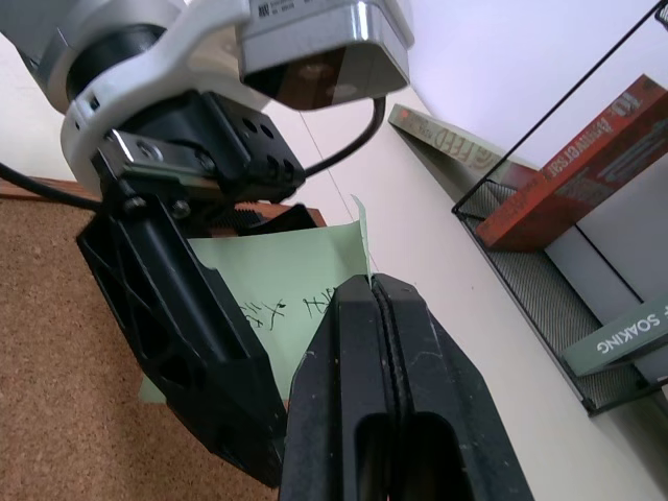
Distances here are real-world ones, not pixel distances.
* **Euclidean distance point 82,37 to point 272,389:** 128 mm.
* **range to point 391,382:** 63 mm.
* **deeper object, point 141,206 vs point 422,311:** Point 141,206.
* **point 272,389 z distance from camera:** 94 mm.
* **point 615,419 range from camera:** 437 mm.
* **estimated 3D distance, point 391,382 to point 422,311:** 17 mm.
